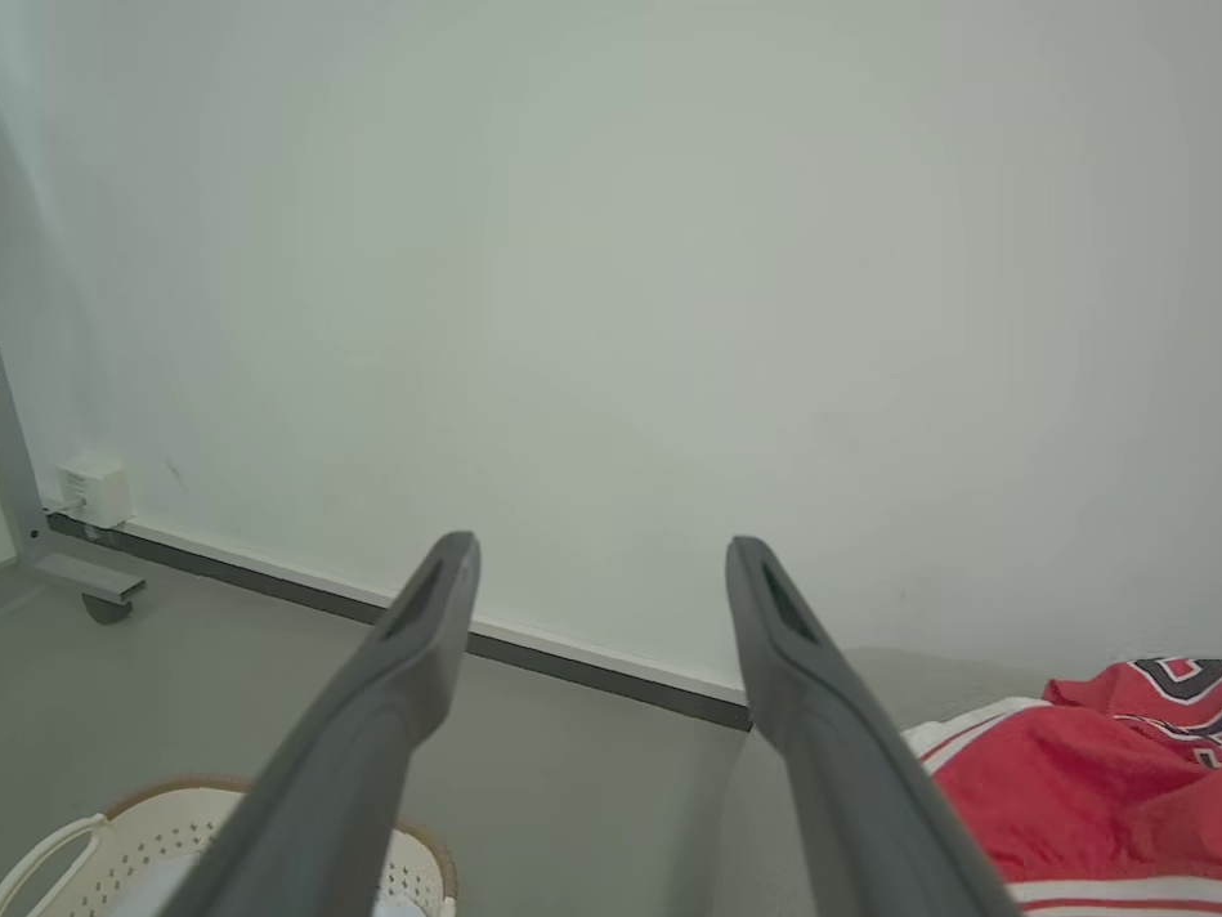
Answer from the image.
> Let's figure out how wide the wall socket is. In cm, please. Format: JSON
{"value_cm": 9.9}
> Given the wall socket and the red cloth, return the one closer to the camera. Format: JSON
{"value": "red cloth"}
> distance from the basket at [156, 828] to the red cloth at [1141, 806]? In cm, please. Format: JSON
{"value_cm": 65.1}
